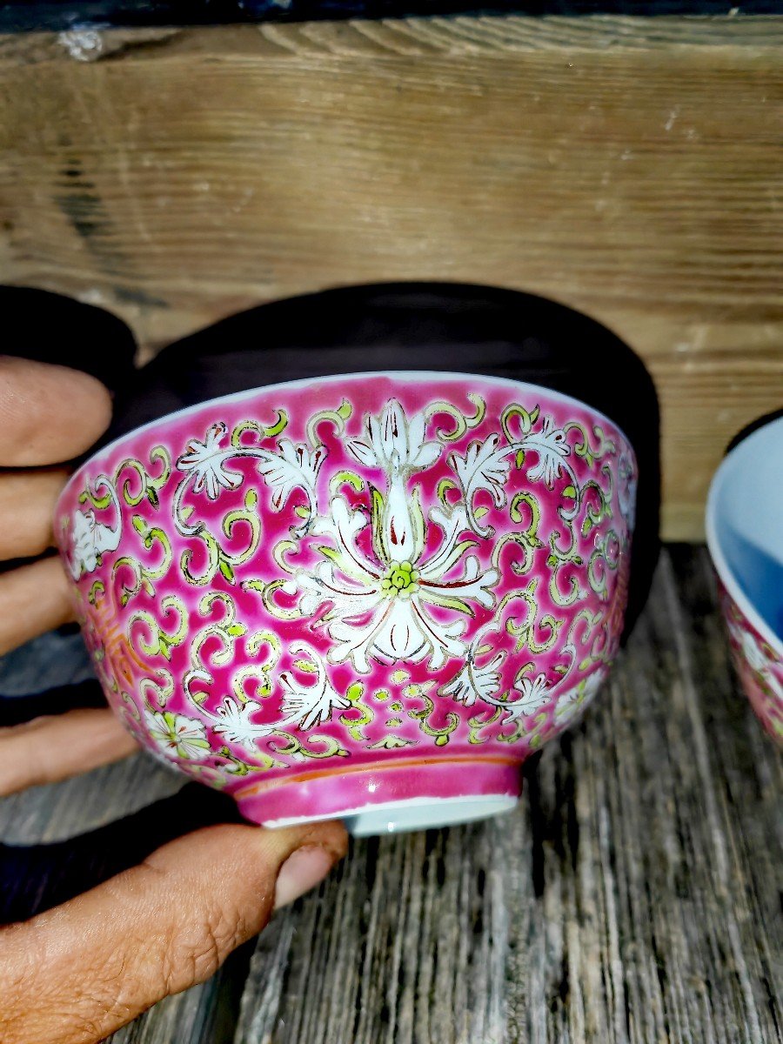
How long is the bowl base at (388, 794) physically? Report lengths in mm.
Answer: 54 mm
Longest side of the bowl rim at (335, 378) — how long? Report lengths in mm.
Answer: 97 mm
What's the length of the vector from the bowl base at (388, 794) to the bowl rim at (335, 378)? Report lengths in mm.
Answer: 79 mm
